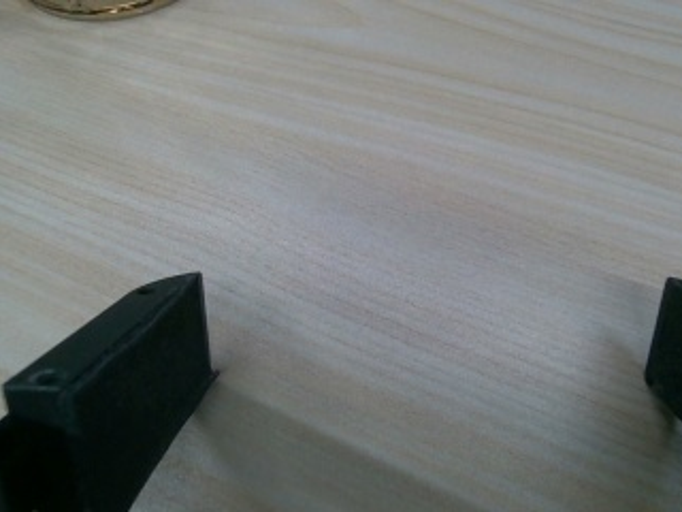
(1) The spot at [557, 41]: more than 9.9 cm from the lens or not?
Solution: yes
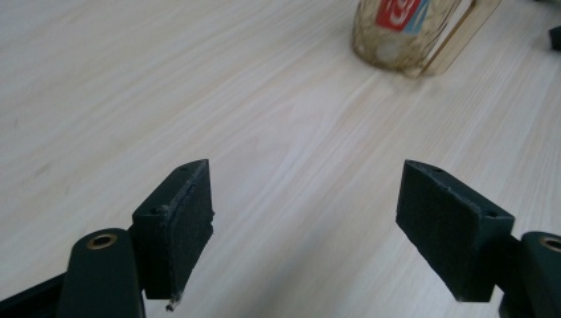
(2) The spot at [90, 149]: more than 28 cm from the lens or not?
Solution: no
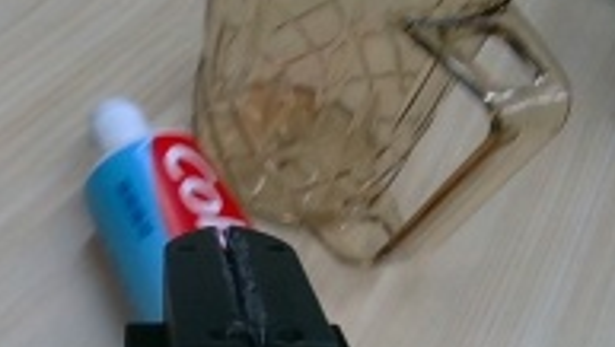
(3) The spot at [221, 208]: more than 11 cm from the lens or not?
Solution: yes
